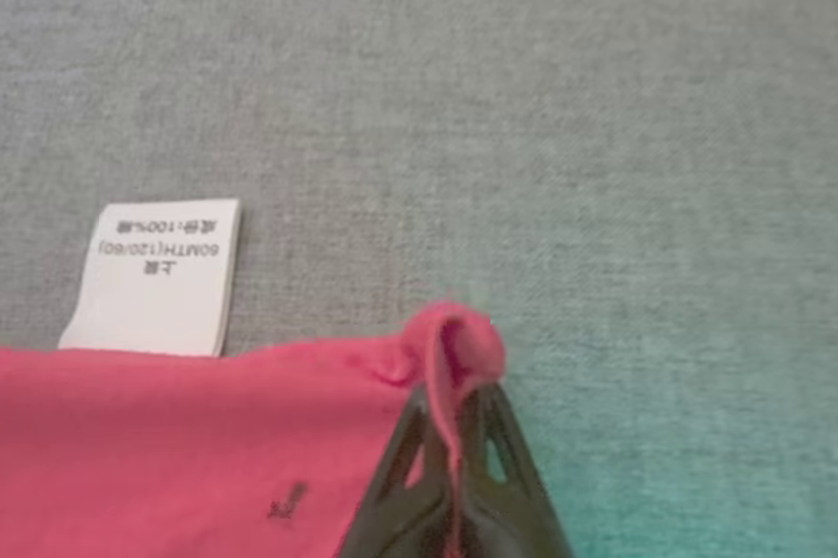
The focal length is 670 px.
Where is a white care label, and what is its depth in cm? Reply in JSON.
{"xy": [159, 259], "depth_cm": 11.8}
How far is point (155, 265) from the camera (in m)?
0.12
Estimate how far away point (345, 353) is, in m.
0.11
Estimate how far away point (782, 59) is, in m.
0.13
